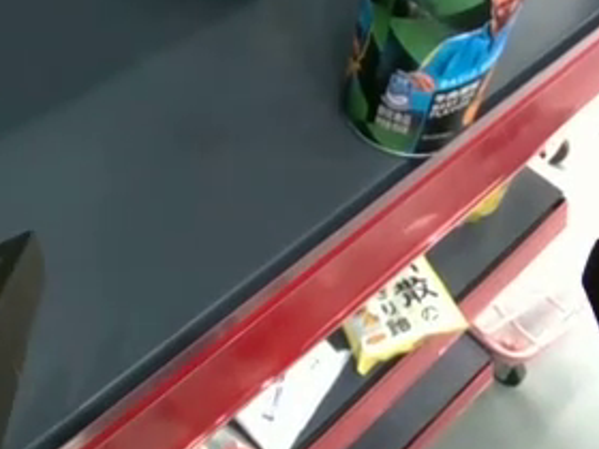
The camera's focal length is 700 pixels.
how far away is the point at (529, 137) from the camera in this shot
A rough figure will do. Tell me briefly. Answer: 390mm, roughly.
What's the camera's distance to the point at (375, 60)? A rough figure will do. Tell me briefly. Answer: About 320mm from the camera.
Taking depth into account, what's the distance between the point at (529, 137) and the point at (375, 60)? A rough figure will do. Tell me briefly. Answer: Somewhere around 117mm.
How far does the point at (285, 437) lie from the point of view of this shot? A rough figure will do. Tell me briefly. Answer: The depth is 653mm.
Is it the point at (236, 285) or the point at (328, 22) that's closer to the camera? Tell me briefly. Answer: The point at (236, 285) is the nearer one.
